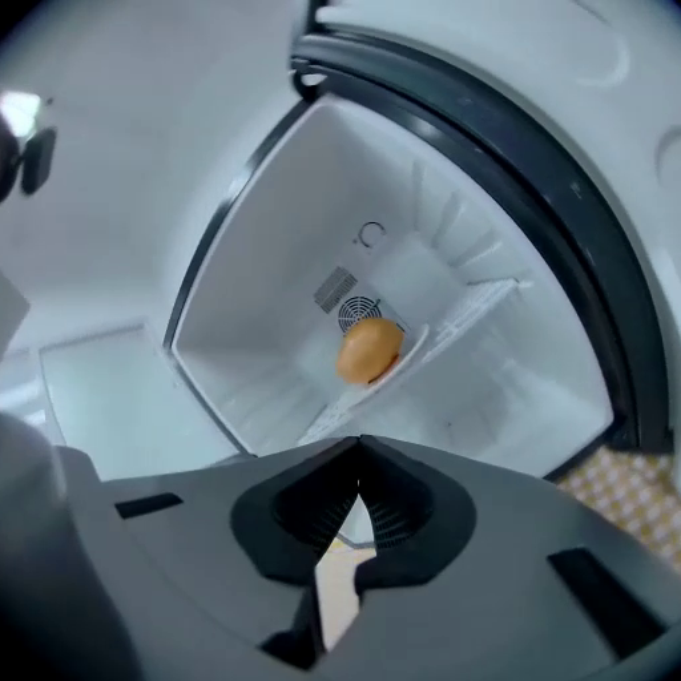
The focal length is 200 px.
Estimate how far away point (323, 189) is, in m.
0.223
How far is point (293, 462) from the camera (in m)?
0.075
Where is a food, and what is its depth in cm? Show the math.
Location: (369, 353)
Opposite edges: (361, 384), (377, 318)
Size in the image = √((377 - 361)² + (384 - 318)²) = 68 px
Actual size ≈ 8.3 cm
Distance = focal length × actual size / size in the image = 200 × 8.3 / 68 = 24.4 cm
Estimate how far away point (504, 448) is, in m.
0.207
